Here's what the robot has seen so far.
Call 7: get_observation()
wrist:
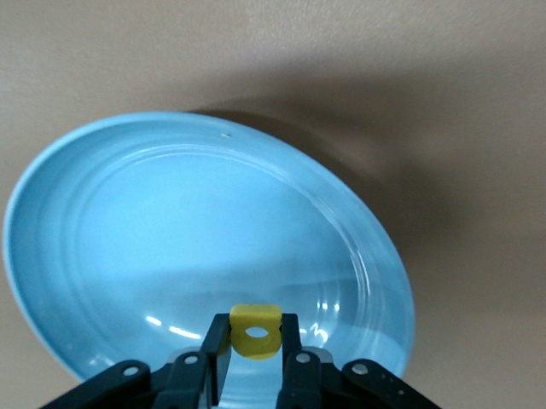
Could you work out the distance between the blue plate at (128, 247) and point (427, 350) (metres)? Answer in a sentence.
I'd say 0.166 m.
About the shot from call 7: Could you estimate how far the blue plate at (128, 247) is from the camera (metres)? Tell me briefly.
Somewhere near 0.168 m.
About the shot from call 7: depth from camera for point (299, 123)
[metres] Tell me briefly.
0.136 m, roughly.
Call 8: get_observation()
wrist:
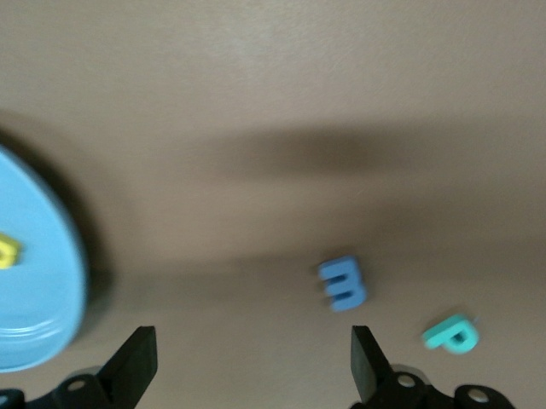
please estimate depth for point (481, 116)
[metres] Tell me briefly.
Close to 0.187 m.
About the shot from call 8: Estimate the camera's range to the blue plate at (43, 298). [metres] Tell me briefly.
Around 0.247 m.
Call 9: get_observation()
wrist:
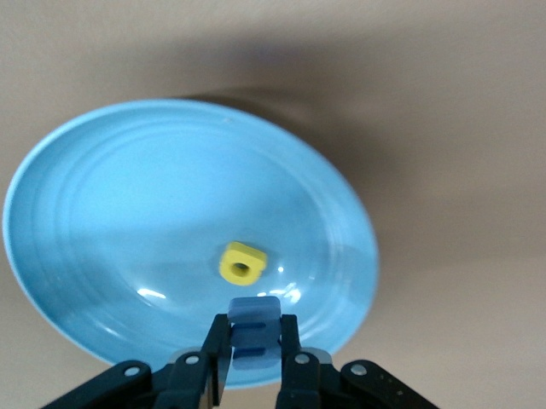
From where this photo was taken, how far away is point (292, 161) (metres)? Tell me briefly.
Approximately 0.159 m.
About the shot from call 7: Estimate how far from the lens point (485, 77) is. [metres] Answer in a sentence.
Its depth is about 0.119 m.
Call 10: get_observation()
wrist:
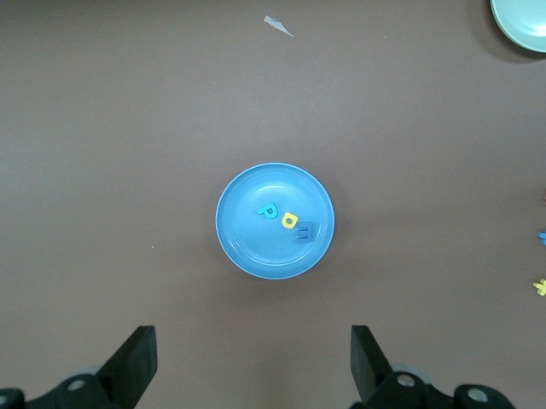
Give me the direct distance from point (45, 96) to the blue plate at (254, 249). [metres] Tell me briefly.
Estimated: 0.439 m.
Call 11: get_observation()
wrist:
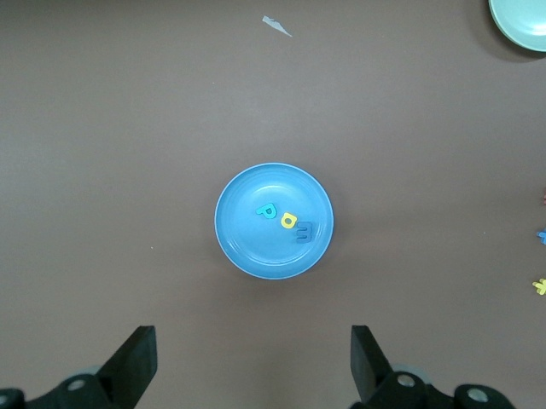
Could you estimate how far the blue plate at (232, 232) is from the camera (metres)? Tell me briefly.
Around 0.566 m.
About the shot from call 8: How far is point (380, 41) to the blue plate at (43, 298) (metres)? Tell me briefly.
0.290 m
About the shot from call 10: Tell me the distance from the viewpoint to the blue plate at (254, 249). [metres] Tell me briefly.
Maybe 0.573 m.
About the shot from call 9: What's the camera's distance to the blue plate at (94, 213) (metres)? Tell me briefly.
0.182 m from the camera.
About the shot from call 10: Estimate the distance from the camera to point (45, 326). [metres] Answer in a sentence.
It's roughly 0.608 m from the lens.
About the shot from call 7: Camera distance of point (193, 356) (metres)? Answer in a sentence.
That's 0.119 m.
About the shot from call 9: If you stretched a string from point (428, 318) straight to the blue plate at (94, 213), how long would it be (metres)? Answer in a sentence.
I'd say 0.225 m.
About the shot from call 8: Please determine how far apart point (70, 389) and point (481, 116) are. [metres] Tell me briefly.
Close to 0.227 m.
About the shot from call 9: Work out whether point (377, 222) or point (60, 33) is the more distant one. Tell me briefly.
Probably point (377, 222).
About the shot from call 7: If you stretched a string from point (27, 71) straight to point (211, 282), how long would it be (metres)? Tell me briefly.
Straight line: 0.128 m.
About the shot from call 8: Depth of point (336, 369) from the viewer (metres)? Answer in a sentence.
That's 0.255 m.
